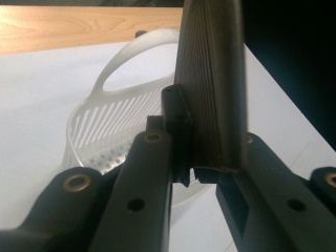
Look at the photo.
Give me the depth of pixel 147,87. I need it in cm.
About 18.5 cm.
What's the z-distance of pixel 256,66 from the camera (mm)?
Close to 505 mm.
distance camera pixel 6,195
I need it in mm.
It's 181 mm away.
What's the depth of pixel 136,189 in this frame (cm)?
6.0 cm from the camera.
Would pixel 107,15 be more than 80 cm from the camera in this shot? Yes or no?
No
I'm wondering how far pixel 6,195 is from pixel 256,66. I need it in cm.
roughly 49.7 cm
